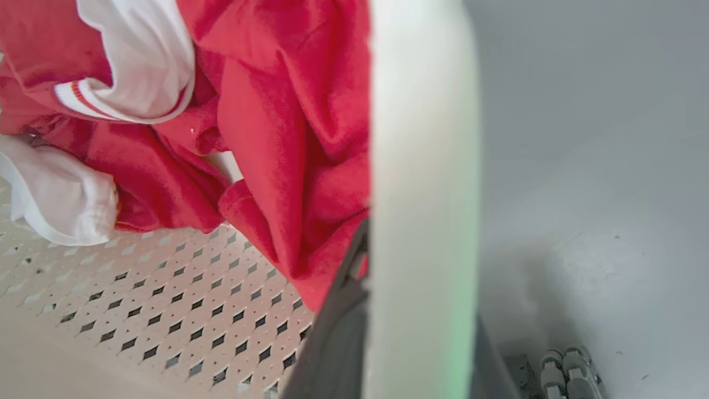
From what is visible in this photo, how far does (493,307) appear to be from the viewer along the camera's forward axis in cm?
40.1

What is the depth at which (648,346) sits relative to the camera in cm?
35.4

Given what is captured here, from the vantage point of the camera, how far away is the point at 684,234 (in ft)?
1.037

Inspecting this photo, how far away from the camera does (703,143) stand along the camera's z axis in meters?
0.295

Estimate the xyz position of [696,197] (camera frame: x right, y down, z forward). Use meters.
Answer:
(0.288, -0.002, 0.306)

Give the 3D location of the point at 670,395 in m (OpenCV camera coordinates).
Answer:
(0.317, 0.197, 0.360)

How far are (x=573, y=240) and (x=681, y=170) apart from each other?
0.105 meters

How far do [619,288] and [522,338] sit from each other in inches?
4.27

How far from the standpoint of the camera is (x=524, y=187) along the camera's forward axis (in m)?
0.353

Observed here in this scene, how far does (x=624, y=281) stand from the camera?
0.344 meters

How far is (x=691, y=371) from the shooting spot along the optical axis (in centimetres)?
34.6

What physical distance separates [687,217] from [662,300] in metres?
0.082

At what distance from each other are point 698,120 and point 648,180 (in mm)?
60

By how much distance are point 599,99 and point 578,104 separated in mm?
16

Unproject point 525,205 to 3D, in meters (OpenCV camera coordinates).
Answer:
(0.159, 0.006, 0.358)

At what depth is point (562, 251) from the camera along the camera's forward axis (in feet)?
1.171

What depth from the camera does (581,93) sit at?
1.033ft

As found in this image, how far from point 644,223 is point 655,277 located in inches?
2.12
